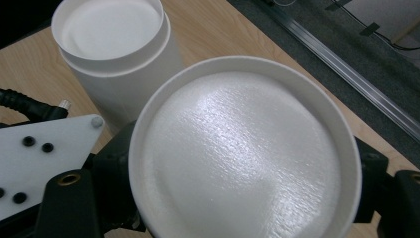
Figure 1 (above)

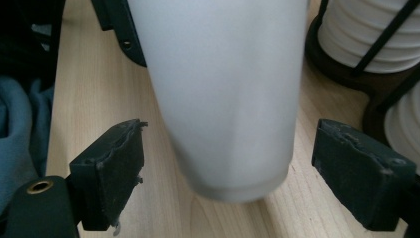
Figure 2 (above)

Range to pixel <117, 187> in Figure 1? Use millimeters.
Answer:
71
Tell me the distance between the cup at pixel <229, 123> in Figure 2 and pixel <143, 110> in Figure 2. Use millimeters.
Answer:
138
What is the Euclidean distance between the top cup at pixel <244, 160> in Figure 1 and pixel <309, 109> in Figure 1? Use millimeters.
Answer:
31
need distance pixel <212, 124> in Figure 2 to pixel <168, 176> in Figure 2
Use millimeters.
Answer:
101
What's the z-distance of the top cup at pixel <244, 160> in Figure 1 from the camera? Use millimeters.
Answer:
74
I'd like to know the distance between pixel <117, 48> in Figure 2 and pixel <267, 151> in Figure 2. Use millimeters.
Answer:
227
